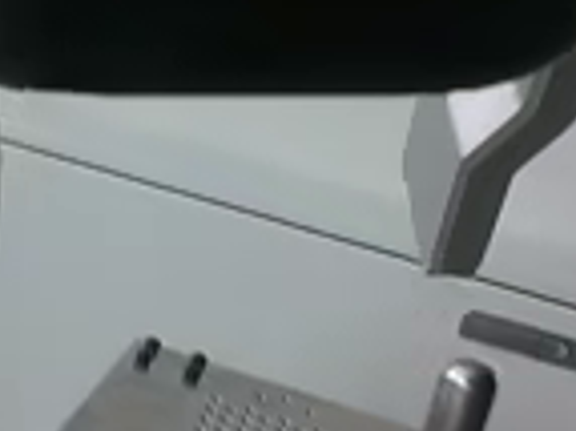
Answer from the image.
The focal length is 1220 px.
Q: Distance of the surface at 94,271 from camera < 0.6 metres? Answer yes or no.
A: No
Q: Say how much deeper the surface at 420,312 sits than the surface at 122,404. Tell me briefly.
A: Looks like 0.57 metres.
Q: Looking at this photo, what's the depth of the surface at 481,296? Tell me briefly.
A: It's about 1.20 metres away.
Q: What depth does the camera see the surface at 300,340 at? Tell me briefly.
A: Close to 1.23 metres.
